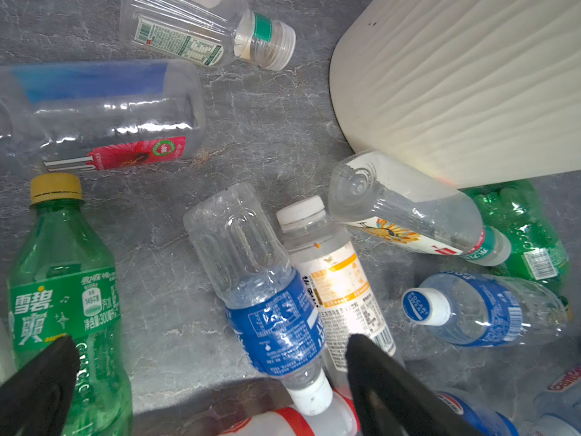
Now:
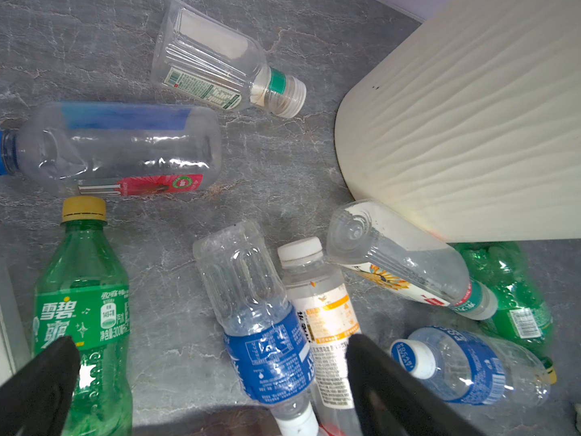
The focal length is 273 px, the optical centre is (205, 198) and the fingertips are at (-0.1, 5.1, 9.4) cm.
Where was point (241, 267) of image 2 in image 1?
[237, 234]
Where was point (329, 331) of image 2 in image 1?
[338, 293]
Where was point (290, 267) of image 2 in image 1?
[290, 230]
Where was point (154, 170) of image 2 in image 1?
[130, 137]
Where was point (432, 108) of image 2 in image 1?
[437, 36]
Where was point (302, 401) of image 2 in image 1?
[314, 368]
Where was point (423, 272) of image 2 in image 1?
[432, 223]
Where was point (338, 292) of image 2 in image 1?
[345, 251]
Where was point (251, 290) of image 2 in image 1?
[250, 259]
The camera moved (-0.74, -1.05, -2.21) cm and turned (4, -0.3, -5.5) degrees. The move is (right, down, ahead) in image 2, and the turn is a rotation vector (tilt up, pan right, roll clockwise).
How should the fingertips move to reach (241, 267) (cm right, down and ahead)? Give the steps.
In image 1: (237, 234)
Lens distortion: small, but non-square pixels can throw off triangulation
Depth by eye ≈ 21.0 cm
Right of the camera ≈ 2.8 cm
Down from the camera ≈ 4.9 cm
From the fingertips = (right, down, depth) - fingertips = (2.8, 4.9, 21.0) - (-0.1, 5.1, 9.4) = (2.9, -0.2, 11.6) cm
Would closing now pinch that exact spot? no
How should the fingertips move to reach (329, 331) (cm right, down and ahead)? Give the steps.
In image 1: (338, 293)
Lens distortion: small
With the camera's turn undone = (338, 293) rotated by (-4, 0.3, 5.5) degrees = (333, 328)
Parallax in x = 333 - 329 = 4 px, too small to triangulate
Depth by eye ≈ 22.7 cm
Right of the camera ≈ 10.3 cm
Down from the camera ≈ 10.4 cm
From the fingertips = (right, down, depth) - fingertips = (10.3, 10.4, 22.7) - (-0.1, 5.1, 9.4) = (10.4, 5.3, 13.3) cm
Would closing now pinch that exact spot? no
